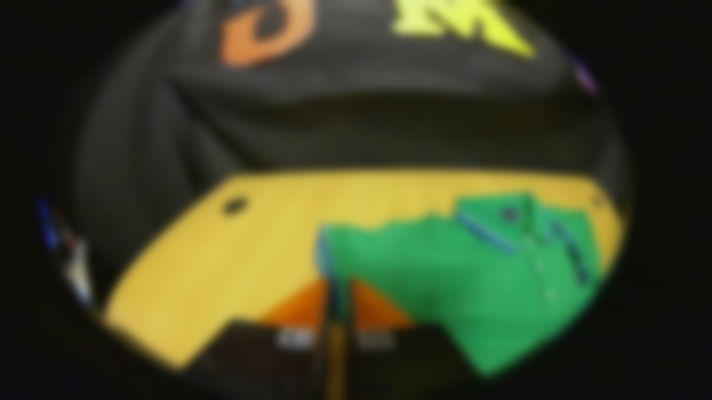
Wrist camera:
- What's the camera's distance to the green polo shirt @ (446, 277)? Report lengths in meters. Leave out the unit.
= 0.151
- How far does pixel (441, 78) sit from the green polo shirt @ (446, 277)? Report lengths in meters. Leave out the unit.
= 0.346
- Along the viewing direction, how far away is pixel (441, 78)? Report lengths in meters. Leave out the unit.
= 0.211
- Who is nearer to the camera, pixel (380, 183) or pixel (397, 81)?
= pixel (397, 81)
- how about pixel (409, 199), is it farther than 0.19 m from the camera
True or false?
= True
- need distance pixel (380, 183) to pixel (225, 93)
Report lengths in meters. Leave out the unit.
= 0.454
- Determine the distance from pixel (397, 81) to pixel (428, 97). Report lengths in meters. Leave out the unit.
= 0.063
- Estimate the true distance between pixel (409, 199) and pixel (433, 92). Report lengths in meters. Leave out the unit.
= 0.226
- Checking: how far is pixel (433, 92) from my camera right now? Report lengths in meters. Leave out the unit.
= 0.235
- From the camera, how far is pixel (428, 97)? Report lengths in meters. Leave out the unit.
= 0.244
